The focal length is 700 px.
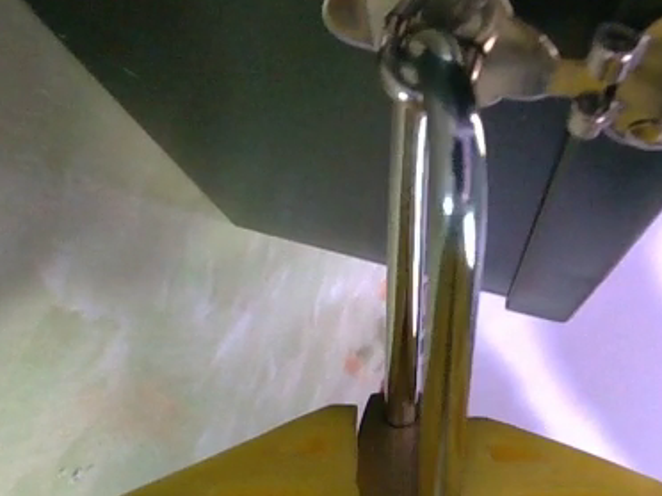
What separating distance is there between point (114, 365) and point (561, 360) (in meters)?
0.531

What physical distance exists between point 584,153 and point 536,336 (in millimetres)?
559

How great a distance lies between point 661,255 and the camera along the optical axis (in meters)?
0.595

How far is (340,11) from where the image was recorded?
6.5 centimetres

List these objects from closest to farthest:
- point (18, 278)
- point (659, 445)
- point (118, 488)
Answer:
point (18, 278) < point (118, 488) < point (659, 445)

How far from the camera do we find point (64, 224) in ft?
0.372

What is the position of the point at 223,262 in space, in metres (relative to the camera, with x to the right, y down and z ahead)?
(-0.027, 0.003, 0.180)

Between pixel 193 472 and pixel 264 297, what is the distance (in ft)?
0.467

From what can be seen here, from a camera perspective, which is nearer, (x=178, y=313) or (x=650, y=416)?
(x=178, y=313)

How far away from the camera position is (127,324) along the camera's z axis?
14.2 centimetres

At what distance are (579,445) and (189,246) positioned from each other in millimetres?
533

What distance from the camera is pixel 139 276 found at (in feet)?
0.464

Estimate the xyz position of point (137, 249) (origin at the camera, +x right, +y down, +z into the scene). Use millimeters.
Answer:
(-36, 0, 138)

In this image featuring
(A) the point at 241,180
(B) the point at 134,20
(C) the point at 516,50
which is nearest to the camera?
(C) the point at 516,50

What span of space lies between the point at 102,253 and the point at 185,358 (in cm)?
5.5

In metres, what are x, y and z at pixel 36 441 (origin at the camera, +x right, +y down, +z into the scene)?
(-0.048, 0.032, 0.124)

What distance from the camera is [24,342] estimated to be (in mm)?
113

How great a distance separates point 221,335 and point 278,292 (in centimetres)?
4.2

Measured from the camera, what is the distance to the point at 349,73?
80mm

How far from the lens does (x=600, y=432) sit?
0.598 m

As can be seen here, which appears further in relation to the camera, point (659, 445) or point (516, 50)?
point (659, 445)

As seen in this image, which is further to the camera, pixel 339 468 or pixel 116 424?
pixel 116 424

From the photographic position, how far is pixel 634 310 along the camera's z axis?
1.959ft
